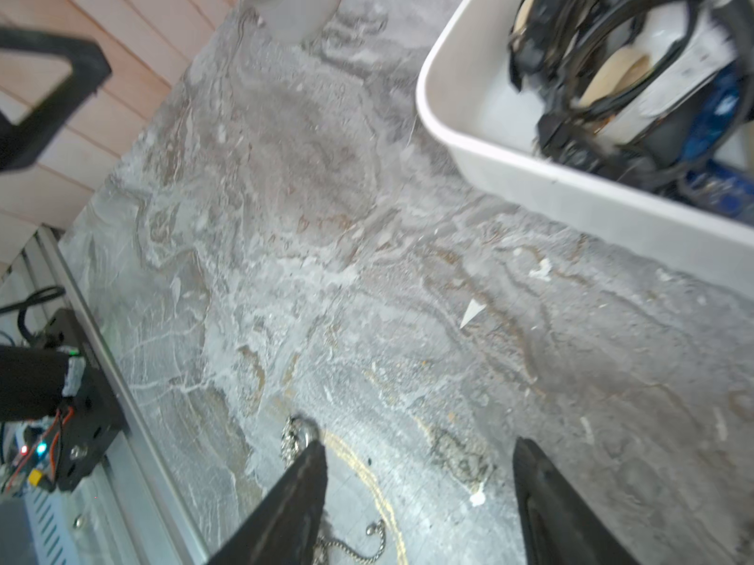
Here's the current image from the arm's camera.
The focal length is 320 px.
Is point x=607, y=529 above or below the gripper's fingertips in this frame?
Below
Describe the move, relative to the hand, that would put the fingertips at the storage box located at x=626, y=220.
Right 87 millimetres, up 48 millimetres, forward 70 millimetres
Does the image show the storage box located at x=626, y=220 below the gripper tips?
No
